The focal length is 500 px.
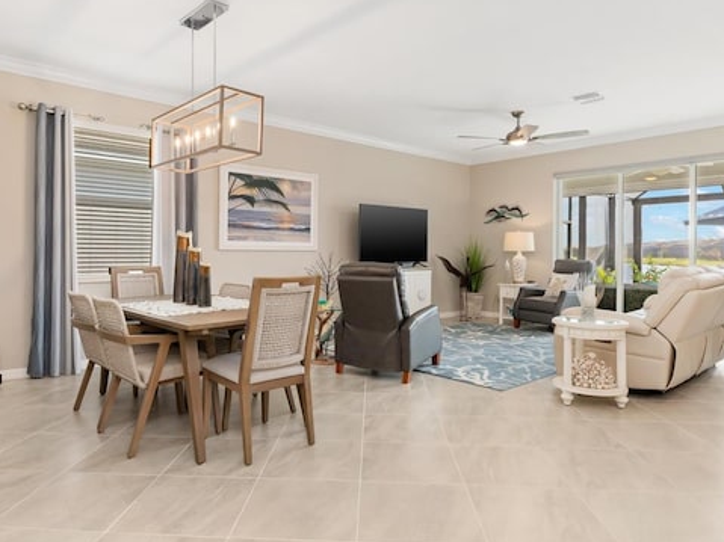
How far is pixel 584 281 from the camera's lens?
6701 millimetres

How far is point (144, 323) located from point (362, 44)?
2497 mm

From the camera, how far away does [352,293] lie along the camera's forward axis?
406cm

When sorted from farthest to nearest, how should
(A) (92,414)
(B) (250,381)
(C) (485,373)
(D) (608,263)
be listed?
(D) (608,263)
(C) (485,373)
(A) (92,414)
(B) (250,381)

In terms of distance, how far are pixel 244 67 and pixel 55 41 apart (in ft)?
4.57

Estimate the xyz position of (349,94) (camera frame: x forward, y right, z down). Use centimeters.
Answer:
(484, -12, -175)

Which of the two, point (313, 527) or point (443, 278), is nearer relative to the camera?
point (313, 527)

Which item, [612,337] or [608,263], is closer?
[612,337]

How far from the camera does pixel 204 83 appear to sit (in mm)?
4522

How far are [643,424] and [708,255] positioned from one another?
400cm

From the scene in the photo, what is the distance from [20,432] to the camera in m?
2.84

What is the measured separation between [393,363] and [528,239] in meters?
4.15

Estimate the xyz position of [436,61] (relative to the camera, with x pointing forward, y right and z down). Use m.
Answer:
(3.99, 0.60, -1.70)

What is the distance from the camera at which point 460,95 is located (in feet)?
16.1

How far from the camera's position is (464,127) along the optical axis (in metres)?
6.18

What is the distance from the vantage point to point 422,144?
7172 mm

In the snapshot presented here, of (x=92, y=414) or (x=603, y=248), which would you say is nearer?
(x=92, y=414)

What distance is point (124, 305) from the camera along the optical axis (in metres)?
3.17

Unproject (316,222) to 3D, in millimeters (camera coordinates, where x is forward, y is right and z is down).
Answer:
(6138, -571, -607)

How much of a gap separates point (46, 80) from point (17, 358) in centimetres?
234

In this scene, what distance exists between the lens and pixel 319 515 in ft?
6.80

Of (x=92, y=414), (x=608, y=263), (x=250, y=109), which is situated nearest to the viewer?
(x=92, y=414)

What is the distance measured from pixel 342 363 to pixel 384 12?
2778mm
